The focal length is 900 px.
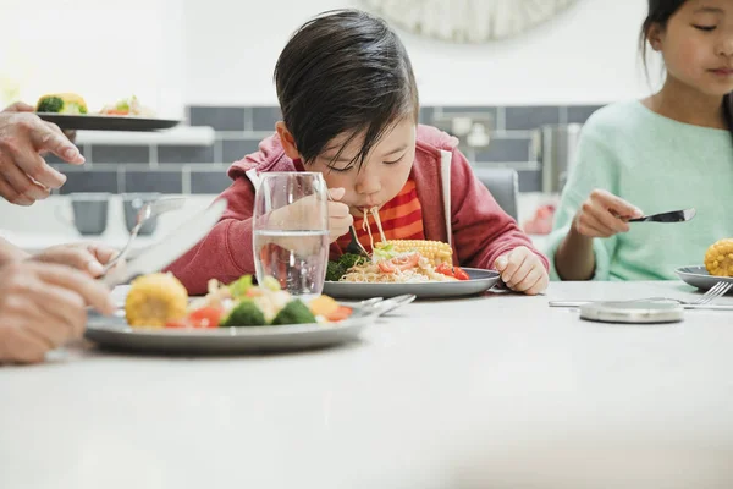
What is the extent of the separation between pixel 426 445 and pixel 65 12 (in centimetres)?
307

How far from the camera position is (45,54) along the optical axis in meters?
3.28

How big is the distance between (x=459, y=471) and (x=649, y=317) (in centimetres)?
51

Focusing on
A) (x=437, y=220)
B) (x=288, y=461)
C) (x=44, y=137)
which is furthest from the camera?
(x=437, y=220)

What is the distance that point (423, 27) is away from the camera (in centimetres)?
340

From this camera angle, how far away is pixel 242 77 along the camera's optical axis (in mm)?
3424

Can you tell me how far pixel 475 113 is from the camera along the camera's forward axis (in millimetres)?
3457

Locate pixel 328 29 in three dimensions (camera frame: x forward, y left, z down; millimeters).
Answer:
(1593, 68, -381)

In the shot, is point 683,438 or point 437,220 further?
point 437,220

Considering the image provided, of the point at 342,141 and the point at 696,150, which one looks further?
the point at 696,150

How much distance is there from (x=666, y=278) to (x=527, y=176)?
1.50 m

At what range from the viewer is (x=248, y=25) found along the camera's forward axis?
11.2 feet

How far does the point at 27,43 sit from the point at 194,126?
2.18ft

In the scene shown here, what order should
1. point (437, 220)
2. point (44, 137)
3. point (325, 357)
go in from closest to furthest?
point (325, 357)
point (44, 137)
point (437, 220)

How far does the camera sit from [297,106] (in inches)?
62.0

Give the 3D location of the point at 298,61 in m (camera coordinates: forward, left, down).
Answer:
(1.59, 0.12, -0.32)

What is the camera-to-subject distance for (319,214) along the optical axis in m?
1.12

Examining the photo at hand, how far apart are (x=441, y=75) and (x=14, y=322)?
9.34 ft

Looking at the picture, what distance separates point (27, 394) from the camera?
65cm

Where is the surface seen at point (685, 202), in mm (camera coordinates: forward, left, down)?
(2148, -765, -101)

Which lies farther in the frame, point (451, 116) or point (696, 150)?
point (451, 116)

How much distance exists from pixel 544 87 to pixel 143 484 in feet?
10.2

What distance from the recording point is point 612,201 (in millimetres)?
1634
